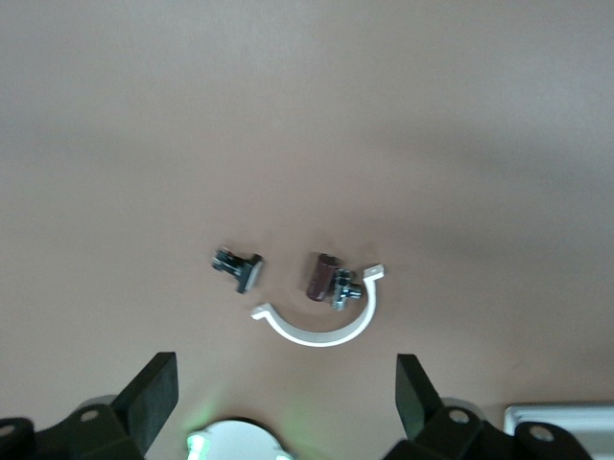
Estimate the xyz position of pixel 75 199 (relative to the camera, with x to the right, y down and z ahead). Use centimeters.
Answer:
(-32.5, -4.8, 51.1)

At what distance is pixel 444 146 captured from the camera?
0.441 meters

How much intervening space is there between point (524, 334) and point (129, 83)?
0.628 metres

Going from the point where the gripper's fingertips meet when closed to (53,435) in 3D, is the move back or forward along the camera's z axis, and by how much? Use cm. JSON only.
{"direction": "back", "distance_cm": 6.2}

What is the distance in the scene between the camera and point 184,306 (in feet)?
1.856

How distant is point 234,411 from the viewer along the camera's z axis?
2.120 feet

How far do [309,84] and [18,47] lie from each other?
1.142ft

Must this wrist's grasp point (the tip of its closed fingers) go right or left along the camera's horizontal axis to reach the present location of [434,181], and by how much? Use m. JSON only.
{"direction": "right", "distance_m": 0.164}

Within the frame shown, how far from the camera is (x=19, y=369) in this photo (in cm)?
65.0

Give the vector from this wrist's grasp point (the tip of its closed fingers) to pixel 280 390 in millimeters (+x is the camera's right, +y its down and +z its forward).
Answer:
(-39, 198, 452)

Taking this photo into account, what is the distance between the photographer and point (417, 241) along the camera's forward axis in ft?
1.616

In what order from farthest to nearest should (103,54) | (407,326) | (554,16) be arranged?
1. (407,326)
2. (103,54)
3. (554,16)

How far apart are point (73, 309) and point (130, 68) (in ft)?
1.268

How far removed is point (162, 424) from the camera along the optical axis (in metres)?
0.135

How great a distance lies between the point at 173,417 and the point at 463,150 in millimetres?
648

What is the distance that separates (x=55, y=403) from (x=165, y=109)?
59.4cm

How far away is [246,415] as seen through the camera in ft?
2.123

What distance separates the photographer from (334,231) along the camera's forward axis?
49.7 centimetres

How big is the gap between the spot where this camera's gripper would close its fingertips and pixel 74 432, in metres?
0.085

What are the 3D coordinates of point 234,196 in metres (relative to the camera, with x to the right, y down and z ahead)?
(-0.099, -0.049, 0.489)

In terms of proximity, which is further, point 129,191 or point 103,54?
point 129,191

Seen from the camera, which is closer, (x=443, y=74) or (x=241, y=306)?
(x=443, y=74)

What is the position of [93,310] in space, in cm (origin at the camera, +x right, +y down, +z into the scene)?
(-34.3, 12.2, 58.5)

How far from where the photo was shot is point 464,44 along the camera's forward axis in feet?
1.305

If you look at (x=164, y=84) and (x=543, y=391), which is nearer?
(x=164, y=84)

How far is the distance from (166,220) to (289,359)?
28.4 centimetres

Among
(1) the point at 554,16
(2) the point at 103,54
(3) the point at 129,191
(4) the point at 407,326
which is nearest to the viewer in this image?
(1) the point at 554,16
